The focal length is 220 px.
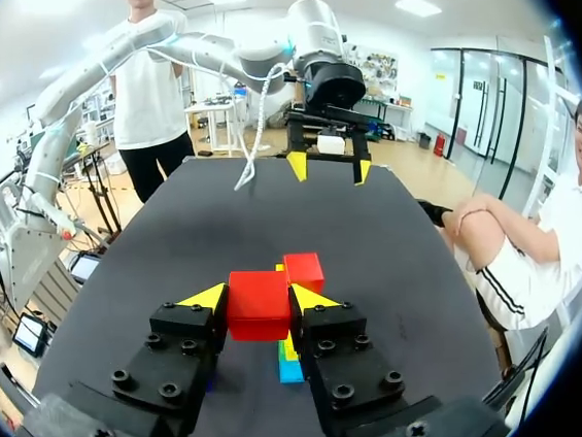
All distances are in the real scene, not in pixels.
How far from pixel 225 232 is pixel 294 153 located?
19.5 cm

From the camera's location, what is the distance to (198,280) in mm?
289

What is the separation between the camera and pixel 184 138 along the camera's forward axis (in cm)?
85.9

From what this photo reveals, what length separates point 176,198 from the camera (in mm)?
456

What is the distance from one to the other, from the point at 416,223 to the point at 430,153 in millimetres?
4249

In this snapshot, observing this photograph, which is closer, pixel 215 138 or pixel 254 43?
pixel 254 43

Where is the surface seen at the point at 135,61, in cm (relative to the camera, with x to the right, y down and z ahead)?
(-57.8, -60.5, 50.7)

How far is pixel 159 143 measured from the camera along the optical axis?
74.5cm

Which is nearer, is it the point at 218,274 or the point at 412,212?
the point at 218,274

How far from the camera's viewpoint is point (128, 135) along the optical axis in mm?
664

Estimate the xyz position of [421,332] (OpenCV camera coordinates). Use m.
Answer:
(0.185, 0.158, 0.231)

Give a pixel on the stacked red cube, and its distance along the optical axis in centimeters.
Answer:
(303, 271), 17.3 centimeters

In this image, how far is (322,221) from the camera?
16.73 inches

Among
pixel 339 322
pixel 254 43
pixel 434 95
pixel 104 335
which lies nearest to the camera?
pixel 339 322

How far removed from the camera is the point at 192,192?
0.482m

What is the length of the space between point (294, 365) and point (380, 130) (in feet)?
14.735

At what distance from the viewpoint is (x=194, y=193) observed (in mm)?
479

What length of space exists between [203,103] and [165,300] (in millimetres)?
2472
